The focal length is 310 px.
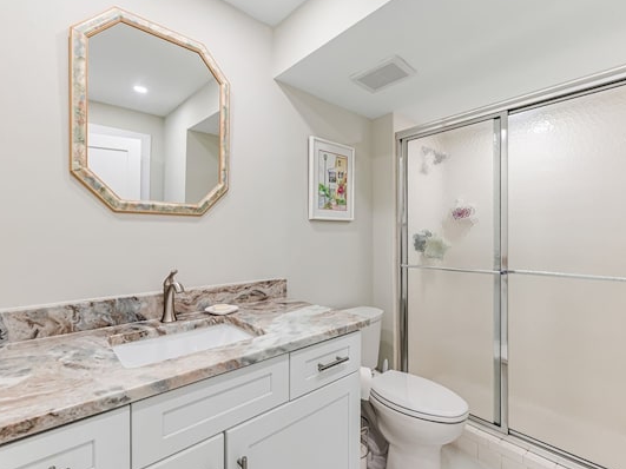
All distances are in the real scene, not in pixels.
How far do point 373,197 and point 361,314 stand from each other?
0.89m

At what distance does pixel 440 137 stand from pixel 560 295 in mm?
1184

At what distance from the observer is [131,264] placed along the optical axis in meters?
1.22

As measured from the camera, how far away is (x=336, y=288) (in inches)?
83.1

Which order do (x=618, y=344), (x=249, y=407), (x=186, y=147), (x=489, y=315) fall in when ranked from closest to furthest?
(x=249, y=407) → (x=186, y=147) → (x=618, y=344) → (x=489, y=315)

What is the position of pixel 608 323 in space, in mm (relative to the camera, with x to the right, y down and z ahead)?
(1470, 446, 1676)

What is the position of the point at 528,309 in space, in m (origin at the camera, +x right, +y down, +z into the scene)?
(1.23, 0.43, 1.90)

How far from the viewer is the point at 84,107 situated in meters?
1.10

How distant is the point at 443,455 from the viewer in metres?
1.89

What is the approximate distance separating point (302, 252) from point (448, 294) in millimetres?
1061

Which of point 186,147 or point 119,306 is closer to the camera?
point 119,306

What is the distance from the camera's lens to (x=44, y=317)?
101cm

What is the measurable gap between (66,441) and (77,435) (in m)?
0.02

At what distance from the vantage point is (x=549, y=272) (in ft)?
6.02

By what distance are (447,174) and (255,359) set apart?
1.84 meters

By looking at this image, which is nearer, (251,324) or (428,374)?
(251,324)

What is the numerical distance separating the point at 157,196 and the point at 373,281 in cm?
166

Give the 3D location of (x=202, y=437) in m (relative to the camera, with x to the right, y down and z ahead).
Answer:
(-0.30, 0.54, 0.81)

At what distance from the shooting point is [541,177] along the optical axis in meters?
1.87

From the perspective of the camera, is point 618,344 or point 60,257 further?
point 618,344

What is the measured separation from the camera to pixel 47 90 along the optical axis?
1032 millimetres

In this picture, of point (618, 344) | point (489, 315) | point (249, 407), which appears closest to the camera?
point (249, 407)

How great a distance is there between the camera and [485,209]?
2020mm
